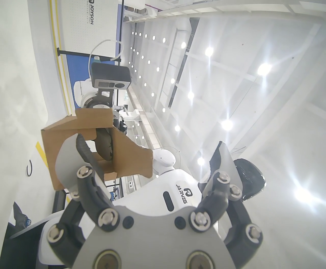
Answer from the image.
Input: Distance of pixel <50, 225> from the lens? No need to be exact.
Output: 15 inches
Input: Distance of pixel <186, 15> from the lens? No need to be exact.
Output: 181 inches
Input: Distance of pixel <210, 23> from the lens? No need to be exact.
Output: 161 inches
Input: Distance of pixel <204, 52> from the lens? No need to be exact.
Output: 176 inches
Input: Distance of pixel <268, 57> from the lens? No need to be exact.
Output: 120 inches
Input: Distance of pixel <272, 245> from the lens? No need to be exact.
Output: 109 inches
